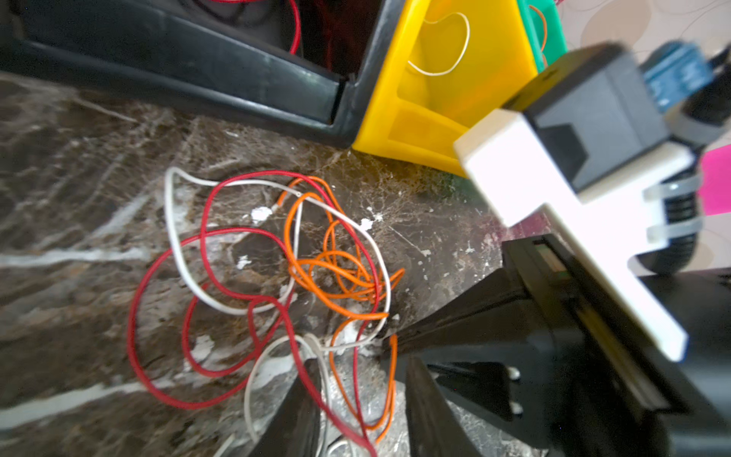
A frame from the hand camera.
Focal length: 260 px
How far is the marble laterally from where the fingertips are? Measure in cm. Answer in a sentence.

The left-right offset of the marble with respect to the end effector is 9.9 cm to the left.

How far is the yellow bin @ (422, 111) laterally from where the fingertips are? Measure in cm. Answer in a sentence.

The left-right offset of the yellow bin with respect to the end effector is 3.3 cm to the right.

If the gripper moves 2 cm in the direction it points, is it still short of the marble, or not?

yes

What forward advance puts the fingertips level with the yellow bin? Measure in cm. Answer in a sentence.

For the fingertips to be even with the yellow bin, the arm must advance 9.0 cm.

